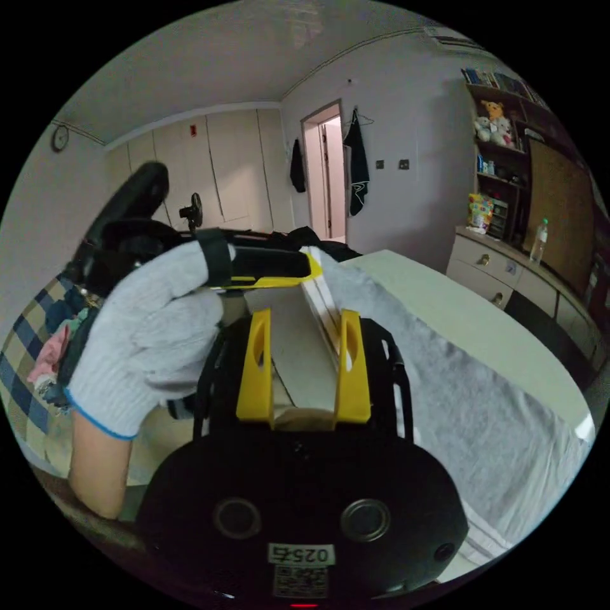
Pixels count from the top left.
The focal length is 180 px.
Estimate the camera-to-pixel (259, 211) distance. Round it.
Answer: 2.8 metres.
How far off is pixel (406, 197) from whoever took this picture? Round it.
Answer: 1.4 metres.
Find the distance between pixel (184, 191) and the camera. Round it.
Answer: 2.0 metres.
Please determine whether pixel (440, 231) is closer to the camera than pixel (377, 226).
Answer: Yes.
